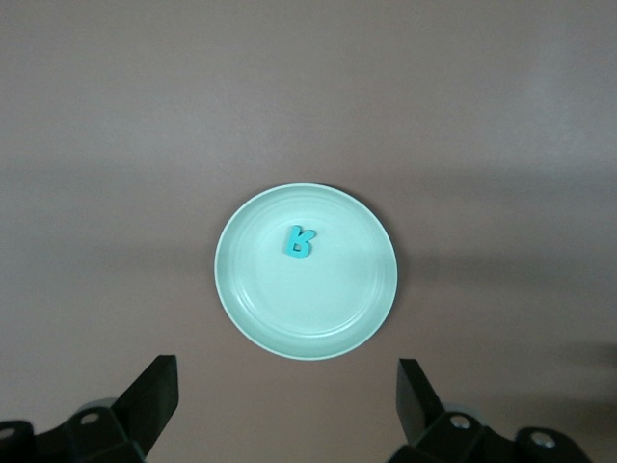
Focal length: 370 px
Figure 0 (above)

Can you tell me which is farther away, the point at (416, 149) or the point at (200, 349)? point at (200, 349)
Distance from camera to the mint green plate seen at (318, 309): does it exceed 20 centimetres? Yes.
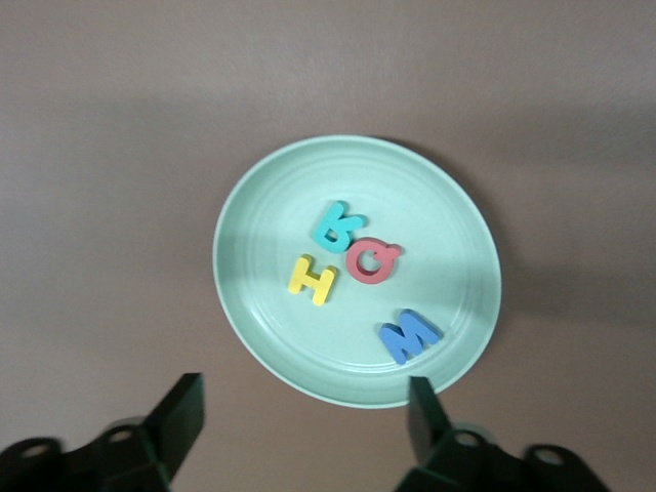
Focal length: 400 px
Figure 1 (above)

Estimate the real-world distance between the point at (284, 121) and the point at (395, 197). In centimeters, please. 9.1
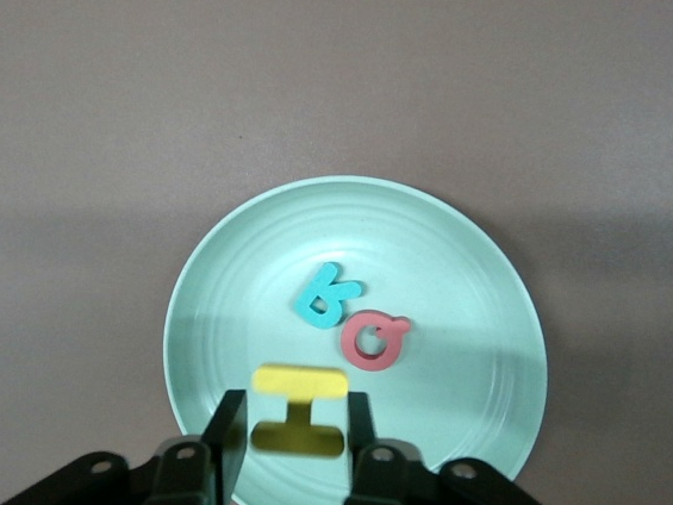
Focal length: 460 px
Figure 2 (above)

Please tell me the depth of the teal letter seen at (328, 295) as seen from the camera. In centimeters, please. 25.0
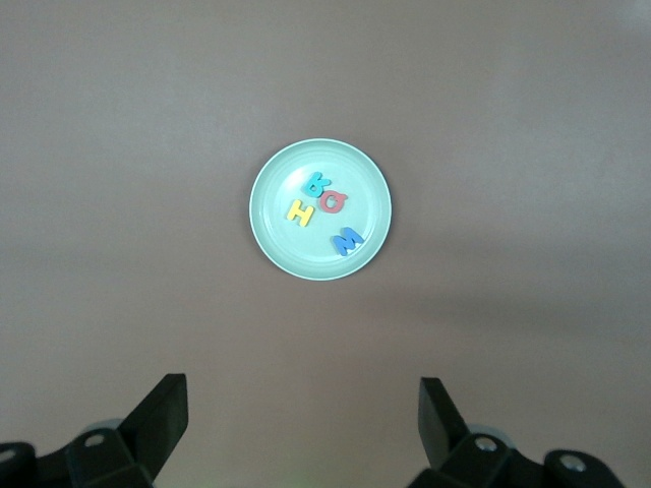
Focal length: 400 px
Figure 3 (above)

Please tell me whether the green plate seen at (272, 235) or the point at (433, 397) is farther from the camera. green plate seen at (272, 235)
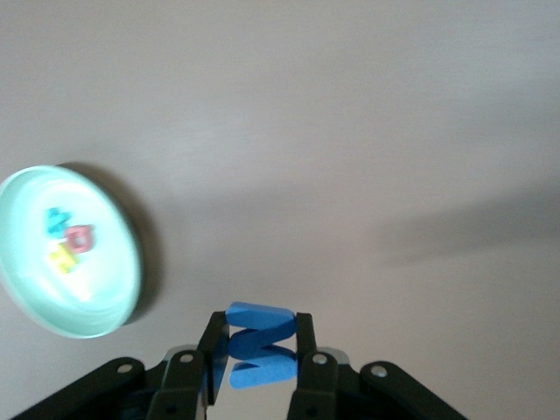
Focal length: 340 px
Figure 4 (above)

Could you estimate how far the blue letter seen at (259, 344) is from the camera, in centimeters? 14.6
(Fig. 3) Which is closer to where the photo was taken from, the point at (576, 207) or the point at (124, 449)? point at (124, 449)
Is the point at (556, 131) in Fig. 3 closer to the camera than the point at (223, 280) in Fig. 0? No.
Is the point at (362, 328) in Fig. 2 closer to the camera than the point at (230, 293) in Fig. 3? Yes.
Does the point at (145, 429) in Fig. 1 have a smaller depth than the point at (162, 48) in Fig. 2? Yes.
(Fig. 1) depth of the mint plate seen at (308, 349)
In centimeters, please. 31.7
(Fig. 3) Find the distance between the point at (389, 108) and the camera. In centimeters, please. 55.5
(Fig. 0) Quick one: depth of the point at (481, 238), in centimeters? 40.1
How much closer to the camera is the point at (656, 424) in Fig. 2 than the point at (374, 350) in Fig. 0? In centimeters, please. 20.2
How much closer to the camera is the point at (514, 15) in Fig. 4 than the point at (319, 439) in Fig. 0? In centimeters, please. 23.7
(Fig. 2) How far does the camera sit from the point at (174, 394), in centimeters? 25.6
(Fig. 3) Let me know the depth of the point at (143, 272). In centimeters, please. 59.6
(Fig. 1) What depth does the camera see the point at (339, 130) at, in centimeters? 26.2
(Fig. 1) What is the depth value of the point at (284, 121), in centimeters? 27.0
